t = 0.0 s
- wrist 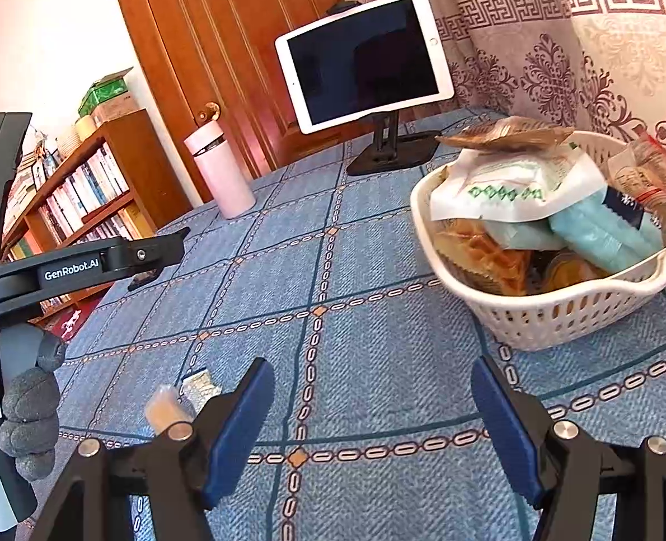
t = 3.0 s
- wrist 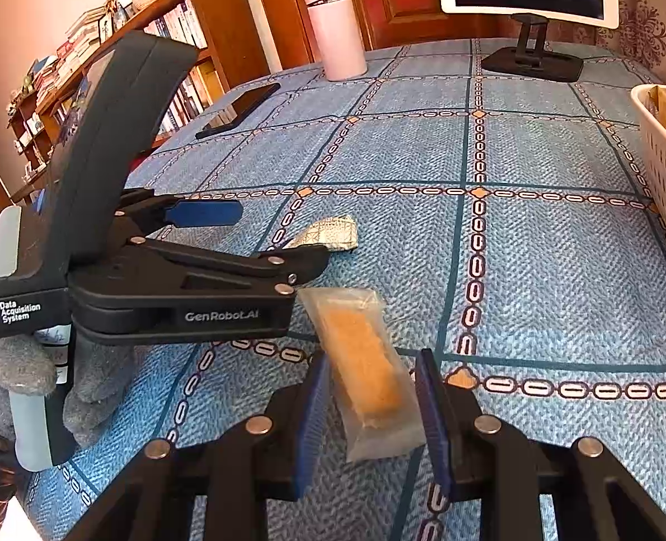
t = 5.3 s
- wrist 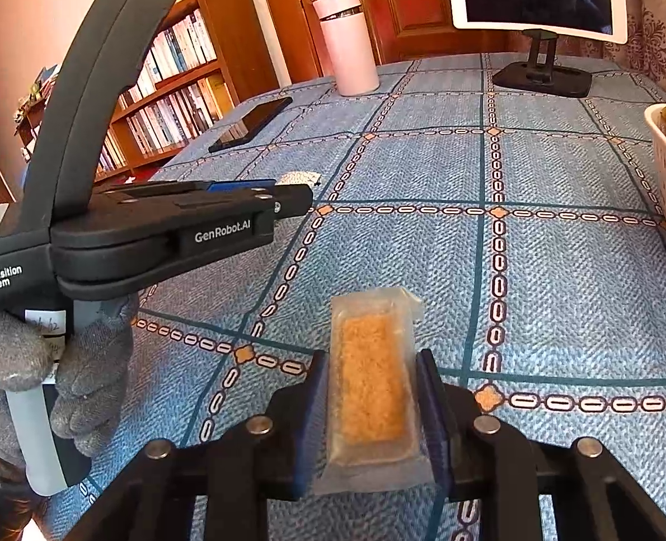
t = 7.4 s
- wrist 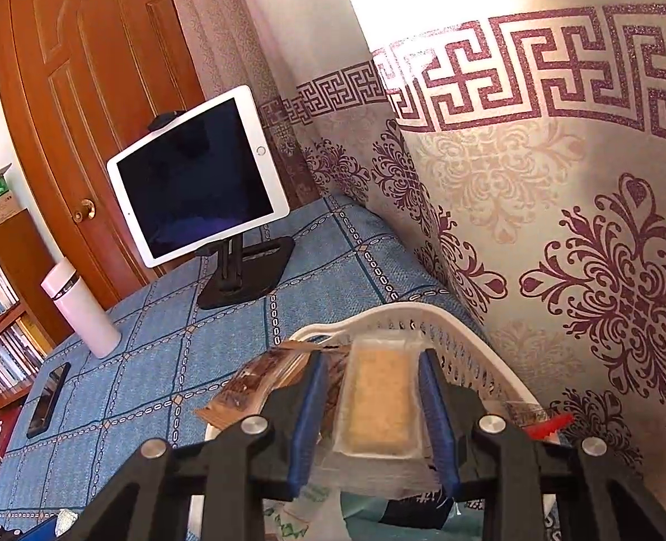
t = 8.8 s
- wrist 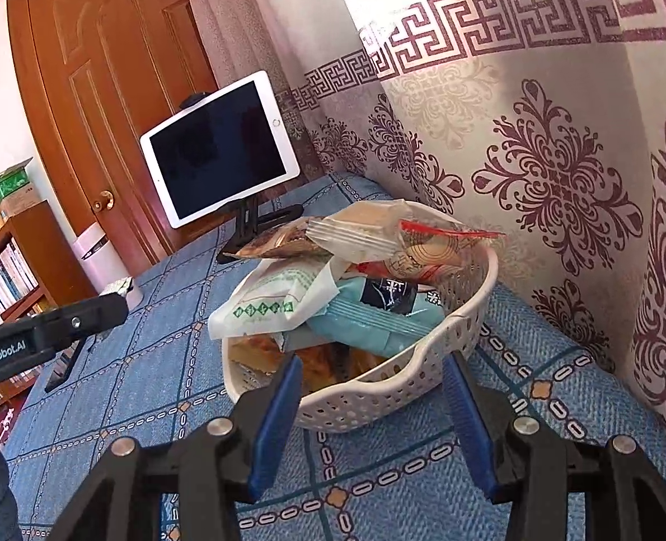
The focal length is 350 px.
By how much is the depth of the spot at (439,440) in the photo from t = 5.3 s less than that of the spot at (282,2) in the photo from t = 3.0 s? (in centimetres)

82.5 cm.

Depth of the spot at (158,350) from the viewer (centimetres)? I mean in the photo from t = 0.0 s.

33.2 cm.

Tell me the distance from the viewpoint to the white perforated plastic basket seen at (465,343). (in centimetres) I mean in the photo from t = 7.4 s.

16.8 cm.

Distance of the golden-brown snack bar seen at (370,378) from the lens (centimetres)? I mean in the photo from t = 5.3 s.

11.6 cm.

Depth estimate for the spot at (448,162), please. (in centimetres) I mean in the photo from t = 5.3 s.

26.3 cm.

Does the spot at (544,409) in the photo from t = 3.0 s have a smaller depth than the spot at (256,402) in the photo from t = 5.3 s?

Yes.

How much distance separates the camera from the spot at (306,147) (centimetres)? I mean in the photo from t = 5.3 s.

36.2 cm.

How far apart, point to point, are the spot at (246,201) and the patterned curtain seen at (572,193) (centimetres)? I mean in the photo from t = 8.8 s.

46.1 cm.

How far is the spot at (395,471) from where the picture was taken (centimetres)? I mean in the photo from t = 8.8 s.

16.1 cm.

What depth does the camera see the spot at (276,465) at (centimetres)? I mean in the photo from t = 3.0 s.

6.9 cm.

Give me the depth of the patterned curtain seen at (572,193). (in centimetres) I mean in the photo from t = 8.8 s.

18.1 cm.

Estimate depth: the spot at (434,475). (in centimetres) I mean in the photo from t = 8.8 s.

14.8 cm.

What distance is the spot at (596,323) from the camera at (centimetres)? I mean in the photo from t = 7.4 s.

16.1 cm.

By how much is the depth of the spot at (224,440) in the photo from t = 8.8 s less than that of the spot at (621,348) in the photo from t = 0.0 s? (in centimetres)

6.4 cm.

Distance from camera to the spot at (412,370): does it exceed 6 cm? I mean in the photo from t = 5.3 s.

Yes.

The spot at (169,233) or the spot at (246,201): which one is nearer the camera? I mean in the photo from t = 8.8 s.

The spot at (246,201).

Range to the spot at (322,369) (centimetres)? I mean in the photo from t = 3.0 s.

10.7 cm.

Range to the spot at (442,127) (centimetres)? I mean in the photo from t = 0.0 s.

53.9 cm.

